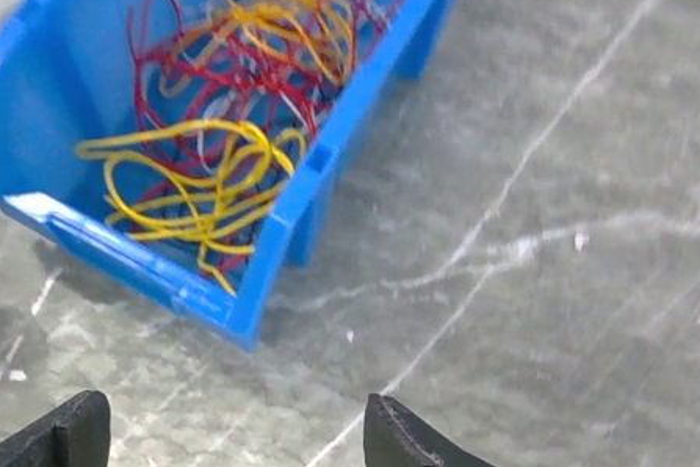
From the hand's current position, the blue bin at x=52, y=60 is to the left.
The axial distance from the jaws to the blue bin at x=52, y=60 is 8.3 inches.
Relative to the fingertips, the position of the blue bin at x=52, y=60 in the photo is higher.
